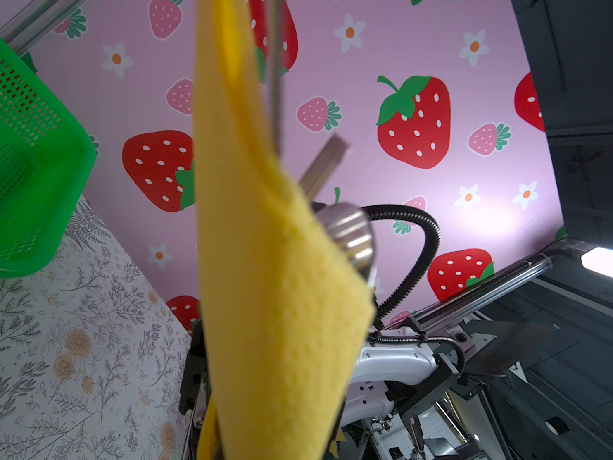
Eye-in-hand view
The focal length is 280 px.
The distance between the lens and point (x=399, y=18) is 0.61 m.
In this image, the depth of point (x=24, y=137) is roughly 0.40 m.
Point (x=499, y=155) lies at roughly 0.72 m from the camera.
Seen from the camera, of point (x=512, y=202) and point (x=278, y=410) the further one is point (x=512, y=202).
